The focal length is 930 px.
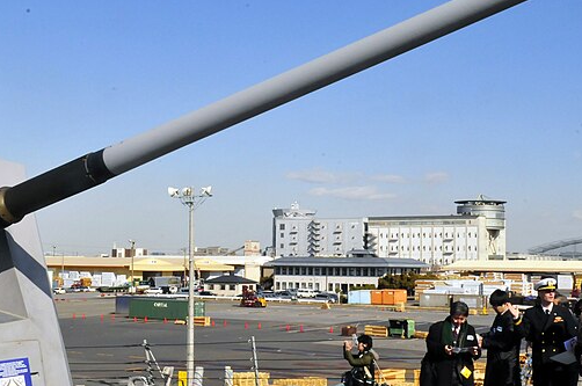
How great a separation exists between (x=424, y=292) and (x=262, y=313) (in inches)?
610

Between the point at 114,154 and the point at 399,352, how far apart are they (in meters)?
33.3

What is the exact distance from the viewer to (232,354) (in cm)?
3727

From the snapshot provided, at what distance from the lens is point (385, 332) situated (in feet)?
161

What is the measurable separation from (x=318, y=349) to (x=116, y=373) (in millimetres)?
12134

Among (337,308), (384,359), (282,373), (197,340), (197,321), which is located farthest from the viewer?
(337,308)

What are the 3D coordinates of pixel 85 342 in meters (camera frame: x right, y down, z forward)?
(-9.49, 6.89, 42.80)

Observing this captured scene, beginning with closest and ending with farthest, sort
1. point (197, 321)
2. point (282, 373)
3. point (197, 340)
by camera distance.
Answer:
point (282, 373) < point (197, 340) < point (197, 321)

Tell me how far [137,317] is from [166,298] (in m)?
2.75

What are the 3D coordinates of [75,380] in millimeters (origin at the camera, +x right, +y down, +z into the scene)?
(-6283, 5486, 27111)

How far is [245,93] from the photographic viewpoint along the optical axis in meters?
6.04

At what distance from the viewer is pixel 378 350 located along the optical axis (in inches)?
1561

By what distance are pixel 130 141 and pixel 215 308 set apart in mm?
69717

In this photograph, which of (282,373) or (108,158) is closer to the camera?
(108,158)

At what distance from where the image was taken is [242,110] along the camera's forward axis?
6025 millimetres

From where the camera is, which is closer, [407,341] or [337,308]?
[407,341]

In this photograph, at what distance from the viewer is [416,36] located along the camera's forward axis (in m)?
5.50

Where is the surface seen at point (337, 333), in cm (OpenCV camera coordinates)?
(251, 751, 4967)

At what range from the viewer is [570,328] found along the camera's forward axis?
9723mm

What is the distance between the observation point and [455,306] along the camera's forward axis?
949 cm

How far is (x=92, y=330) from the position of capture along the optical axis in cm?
5042

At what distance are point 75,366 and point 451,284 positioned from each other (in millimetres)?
49722
